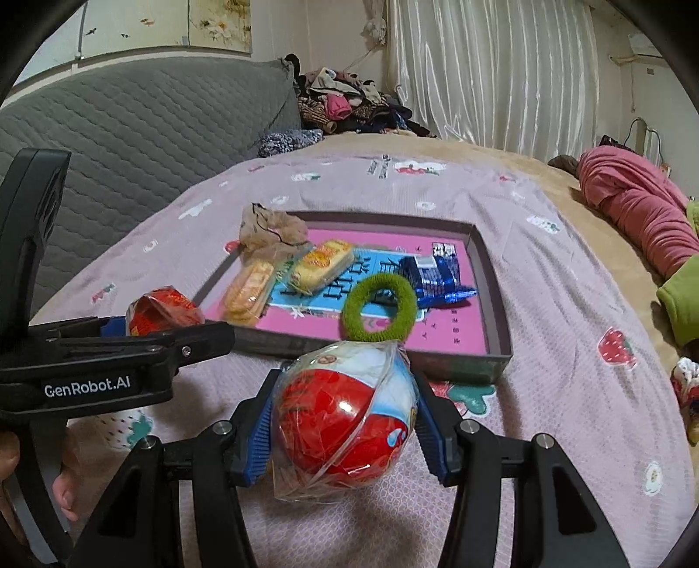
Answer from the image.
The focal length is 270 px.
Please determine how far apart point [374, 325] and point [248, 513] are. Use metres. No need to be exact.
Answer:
0.19m
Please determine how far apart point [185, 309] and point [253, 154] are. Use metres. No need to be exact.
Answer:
1.17m
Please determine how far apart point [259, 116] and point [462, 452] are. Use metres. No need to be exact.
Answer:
1.41m
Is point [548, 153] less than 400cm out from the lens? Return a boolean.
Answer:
True
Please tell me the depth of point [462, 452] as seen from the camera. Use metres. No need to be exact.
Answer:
0.06m
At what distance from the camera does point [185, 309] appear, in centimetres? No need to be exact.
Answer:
13cm
